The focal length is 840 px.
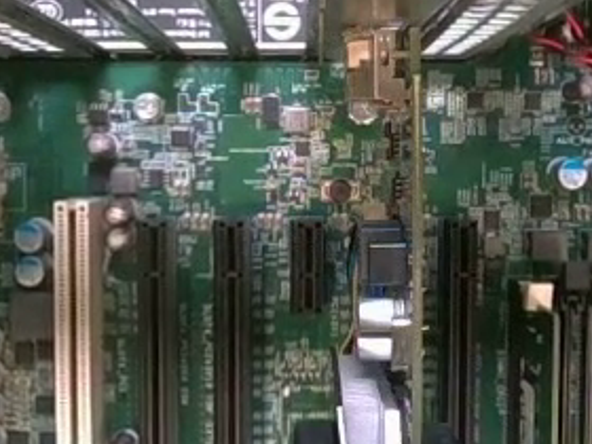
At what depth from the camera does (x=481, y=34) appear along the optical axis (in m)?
0.176

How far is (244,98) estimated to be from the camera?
0.227 metres

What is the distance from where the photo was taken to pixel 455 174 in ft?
0.746

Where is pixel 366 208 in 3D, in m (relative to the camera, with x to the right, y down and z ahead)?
(0.019, -0.004, 0.228)

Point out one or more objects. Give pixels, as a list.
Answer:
- gpu [373, 313]

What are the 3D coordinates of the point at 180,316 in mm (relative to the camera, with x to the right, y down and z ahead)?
(-31, 26, 230)

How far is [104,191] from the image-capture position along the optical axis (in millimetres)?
228

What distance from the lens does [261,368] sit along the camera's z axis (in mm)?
231

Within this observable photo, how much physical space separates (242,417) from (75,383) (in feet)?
0.150

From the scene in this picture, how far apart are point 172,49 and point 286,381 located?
9.5 cm

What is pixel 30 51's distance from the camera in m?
0.216

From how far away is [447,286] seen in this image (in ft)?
0.743

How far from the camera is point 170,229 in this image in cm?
22.3

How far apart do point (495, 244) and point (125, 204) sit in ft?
0.333

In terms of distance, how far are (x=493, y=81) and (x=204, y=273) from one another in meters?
0.095
